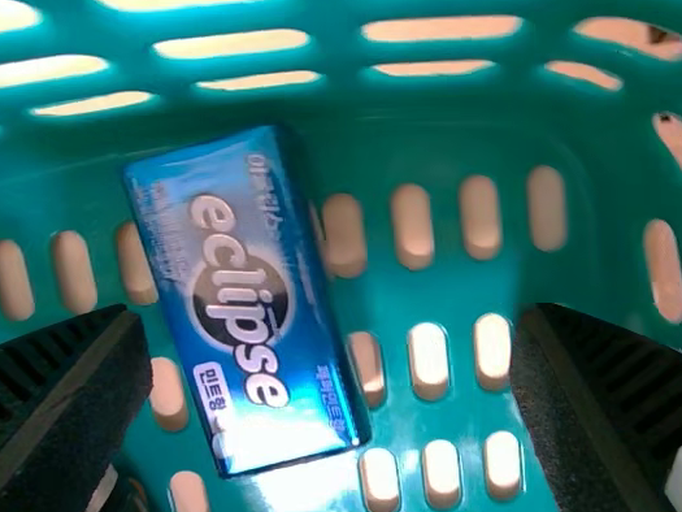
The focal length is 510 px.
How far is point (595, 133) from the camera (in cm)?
11.8
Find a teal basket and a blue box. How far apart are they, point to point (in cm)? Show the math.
Teal basket: at (525, 146), depth ≈ 13.2 cm
Blue box: at (221, 216), depth ≈ 11.3 cm
Offset in the image plane ≈ 7.7 cm
Depth offset = 13.2 − 11.3 = 1.9 cm
Total distance = √(offset in the image plane² + depth offset²) = √(7.7² + 1.9²) = 7.9 cm
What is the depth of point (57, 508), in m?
0.08
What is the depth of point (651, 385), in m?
0.09
